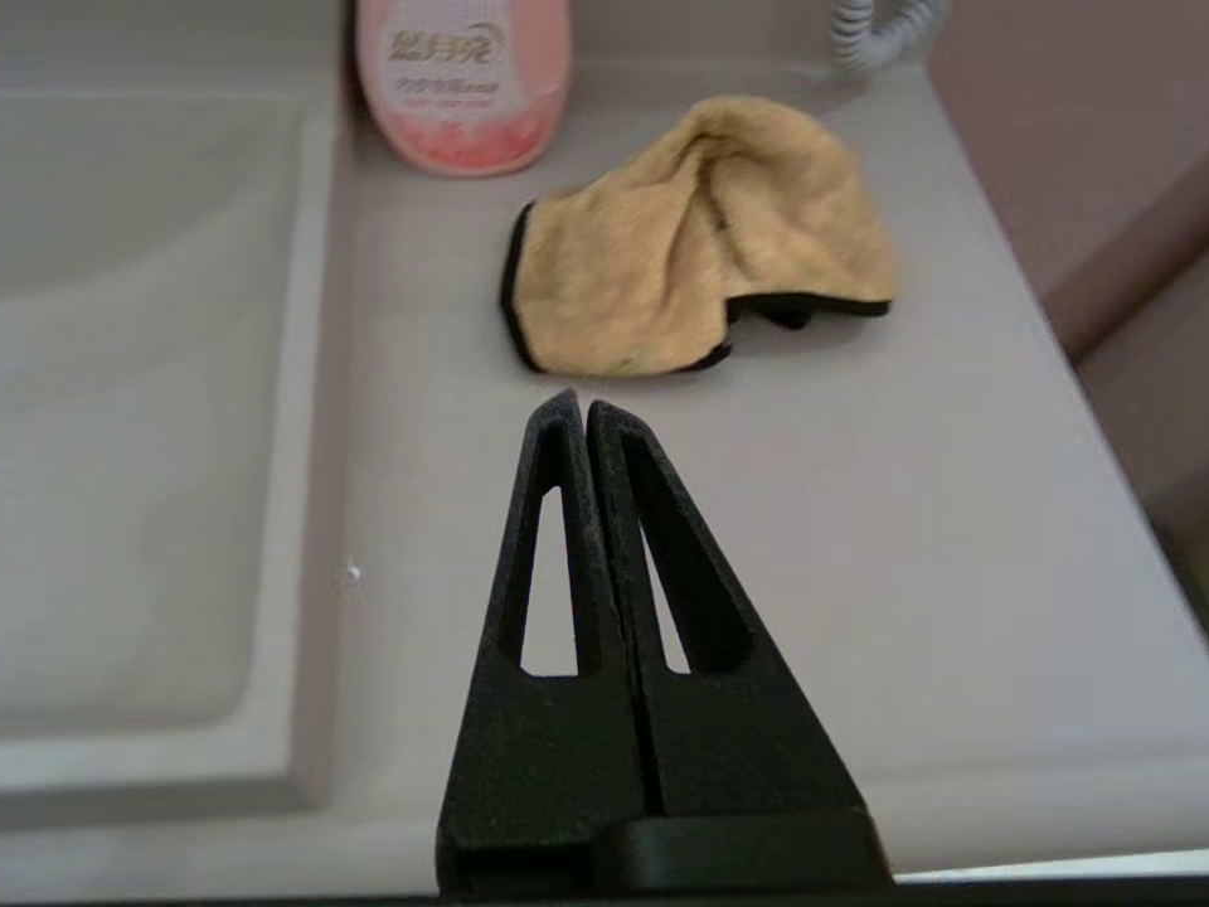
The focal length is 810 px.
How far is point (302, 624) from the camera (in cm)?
27.0
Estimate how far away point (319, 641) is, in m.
0.286
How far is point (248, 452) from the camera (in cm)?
36.3
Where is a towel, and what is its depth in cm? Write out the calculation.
Position in the image: (693, 247)
Edges: (502, 292), (865, 185)
Size in pixels = √((865 − 502)² + (292 − 185)²) = 378 px
Real size ≈ 17.4 cm
Depth = focal length × real size / size in pixels = 810 × 17.4 / 378 = 37.3 cm
